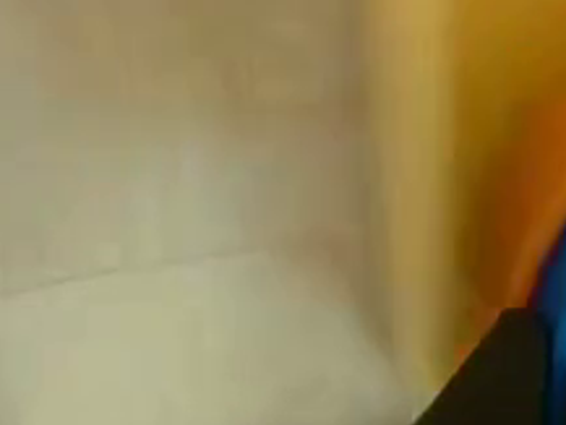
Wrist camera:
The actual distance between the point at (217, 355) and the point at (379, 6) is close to 3 inches.
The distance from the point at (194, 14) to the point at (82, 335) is 2 inches.
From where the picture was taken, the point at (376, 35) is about 5 inches away.
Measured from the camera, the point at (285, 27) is 5 inches away.
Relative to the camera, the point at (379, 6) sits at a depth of 5 inches.
